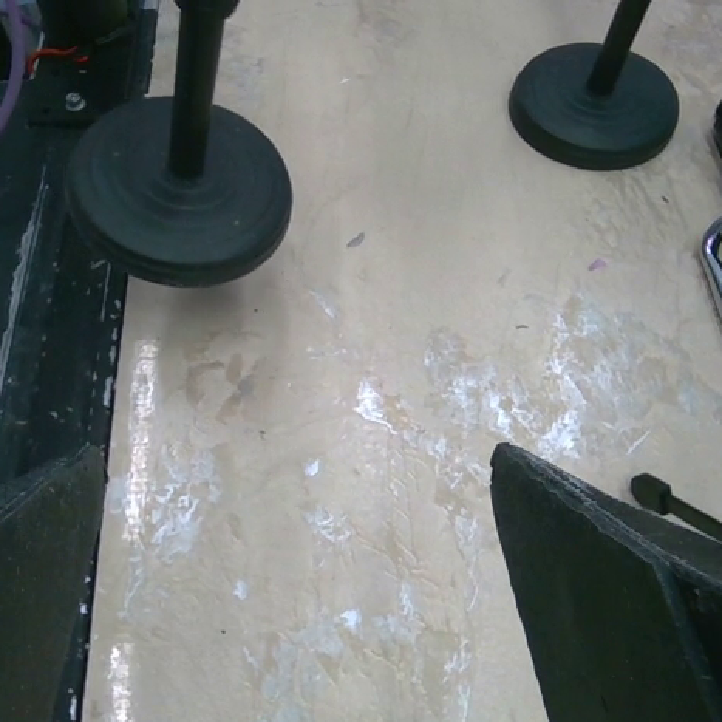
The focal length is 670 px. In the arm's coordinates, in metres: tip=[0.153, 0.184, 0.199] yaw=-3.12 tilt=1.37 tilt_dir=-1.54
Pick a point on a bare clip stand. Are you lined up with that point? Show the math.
Bare clip stand: pixel (594, 101)
Going straight down, the gripper lands at: (311, 651)
Offset right in the picture: about 0.192 m
Offset up in the picture: about 0.331 m
Picture right, in the arm's axes = (cos(yaw), sin(yaw)) = (cos(-3.12), sin(-3.12)) = (-1.000, -0.022)
Picture up, in the arm's axes = (-sin(yaw), cos(yaw)) = (0.022, -1.000)
Move = offset right * picture right + offset up * picture up = 0.192 * (-1.000, -0.022) + 0.331 * (0.022, -1.000) = (-0.185, -0.335) m
New position = tip + move = (0.153, 0.184) + (-0.185, -0.335) = (-0.032, -0.151) m
Distance to move = sqrt((-0.185)^2 + (-0.335)^2) = 0.383 m
Lined up (within 0.02 m)? 0.383 >= 0.02, so no
